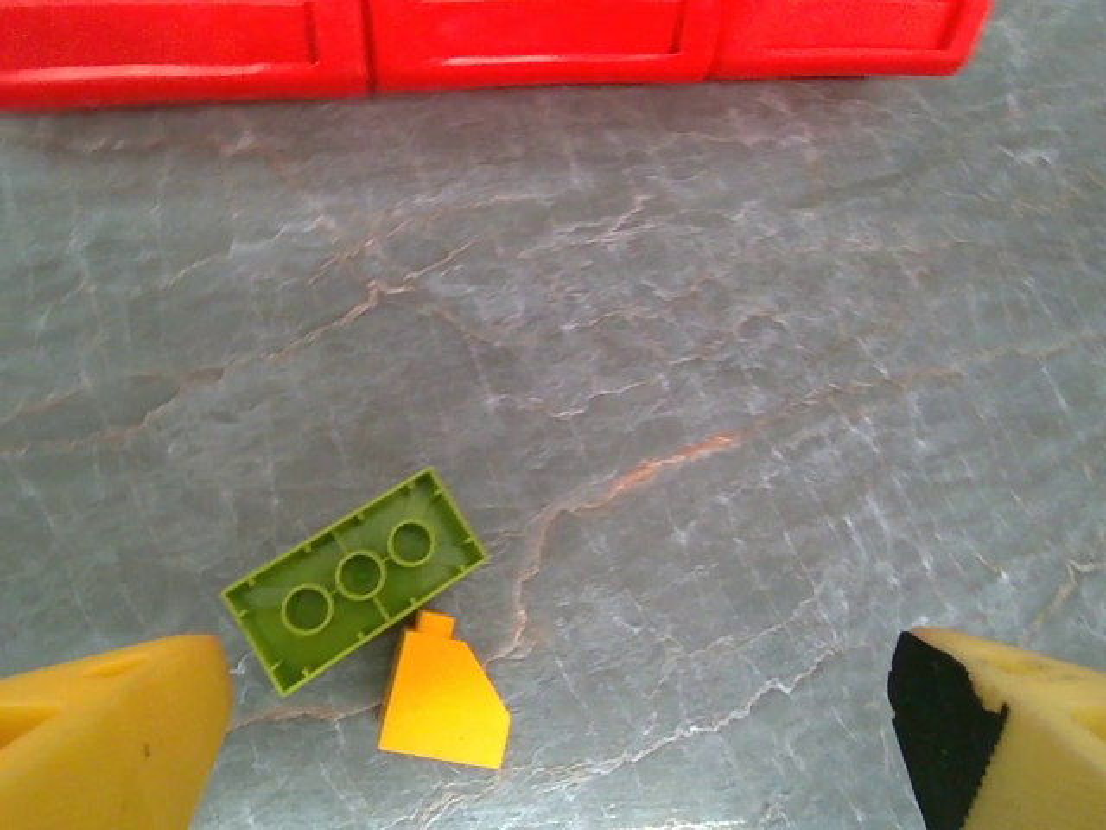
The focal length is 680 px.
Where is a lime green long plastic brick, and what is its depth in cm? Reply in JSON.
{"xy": [320, 600], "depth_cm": 18.3}
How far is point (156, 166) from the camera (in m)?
0.217
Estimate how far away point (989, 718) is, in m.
0.071
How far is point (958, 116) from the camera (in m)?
0.313
